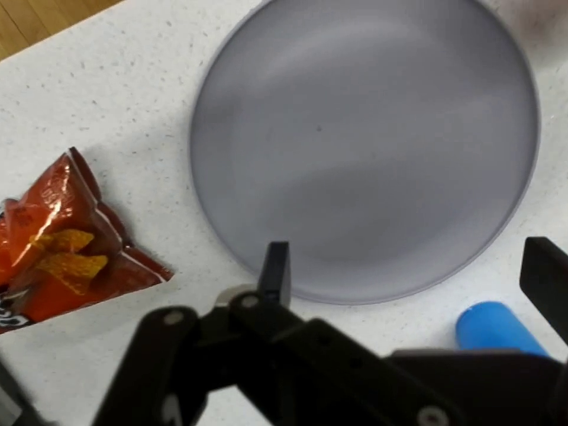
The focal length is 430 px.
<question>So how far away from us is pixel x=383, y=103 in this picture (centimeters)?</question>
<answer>About 31.4 cm.</answer>
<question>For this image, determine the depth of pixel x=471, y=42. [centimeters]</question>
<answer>About 28.9 cm.</answer>
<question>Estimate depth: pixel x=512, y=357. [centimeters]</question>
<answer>About 8.8 cm.</answer>
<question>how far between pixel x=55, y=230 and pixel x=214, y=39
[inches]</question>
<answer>About 6.5 in.</answer>
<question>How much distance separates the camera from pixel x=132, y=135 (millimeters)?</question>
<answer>About 331 mm.</answer>
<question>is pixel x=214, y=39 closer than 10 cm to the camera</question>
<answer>No.</answer>
